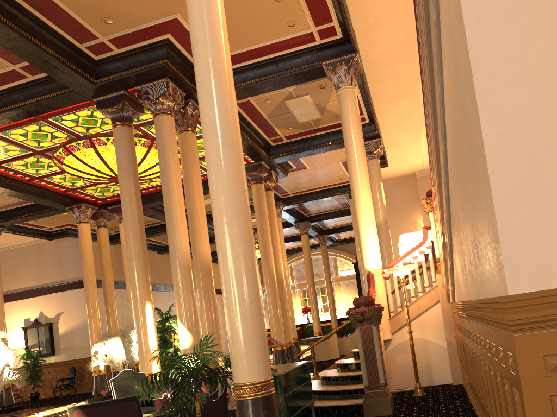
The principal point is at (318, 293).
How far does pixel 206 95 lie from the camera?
4.27m

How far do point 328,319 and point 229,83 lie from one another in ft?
75.5

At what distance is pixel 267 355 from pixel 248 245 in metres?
1.01

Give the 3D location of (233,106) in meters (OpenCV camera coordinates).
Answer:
(-0.78, -1.71, 4.33)

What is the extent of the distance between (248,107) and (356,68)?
114 inches

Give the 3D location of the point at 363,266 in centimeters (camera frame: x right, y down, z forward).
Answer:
(83, -46, 823)

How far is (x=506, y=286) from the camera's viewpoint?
7.85 feet

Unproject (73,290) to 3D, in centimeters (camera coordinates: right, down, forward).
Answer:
(-941, -7, 1834)

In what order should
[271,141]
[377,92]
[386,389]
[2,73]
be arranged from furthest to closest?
[271,141] → [377,92] → [2,73] → [386,389]

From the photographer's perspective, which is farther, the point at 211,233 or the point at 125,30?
the point at 211,233

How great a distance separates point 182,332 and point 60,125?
5469 millimetres

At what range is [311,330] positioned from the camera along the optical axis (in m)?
27.0

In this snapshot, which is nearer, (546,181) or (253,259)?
(546,181)

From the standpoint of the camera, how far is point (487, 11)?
8.01ft

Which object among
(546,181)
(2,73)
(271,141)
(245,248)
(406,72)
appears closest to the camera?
(546,181)

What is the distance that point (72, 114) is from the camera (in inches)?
372

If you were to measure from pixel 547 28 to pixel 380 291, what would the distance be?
5.90 metres

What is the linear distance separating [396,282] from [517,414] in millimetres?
5741

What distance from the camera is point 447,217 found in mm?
5477

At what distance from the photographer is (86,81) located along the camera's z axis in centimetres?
788

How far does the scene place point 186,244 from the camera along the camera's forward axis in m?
8.19

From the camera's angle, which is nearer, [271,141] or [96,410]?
[96,410]

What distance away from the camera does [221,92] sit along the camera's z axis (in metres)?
4.28
